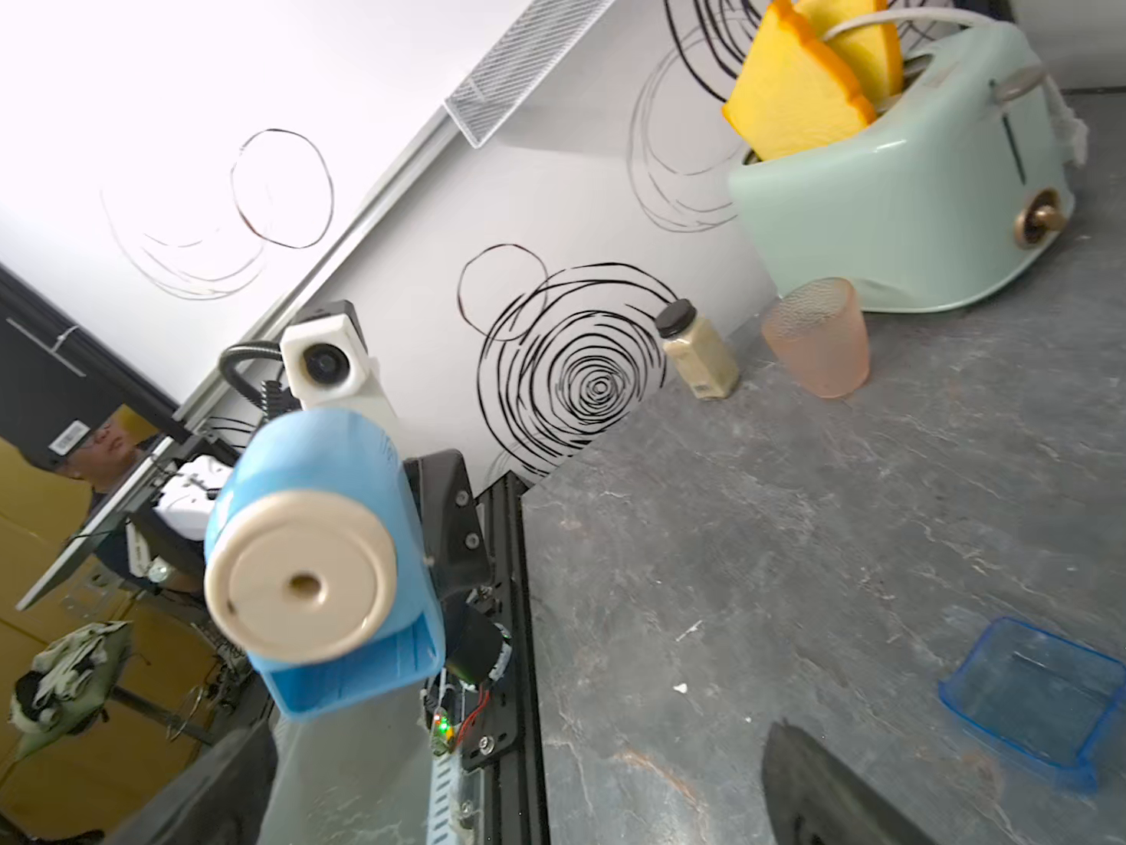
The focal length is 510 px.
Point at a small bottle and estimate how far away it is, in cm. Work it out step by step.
Pixel: (694, 346)
Opposite edges: (667, 306), (727, 395)
Apparent size = √((727 - 667)² + (395 - 306)²) = 107 px
Actual size ≈ 11.4 cm
Distance = focal length × actual size / apparent size = 510 × 11.4 / 107 = 54.3 cm
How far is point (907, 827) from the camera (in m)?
0.070
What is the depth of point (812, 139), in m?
0.442
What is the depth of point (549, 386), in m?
0.746
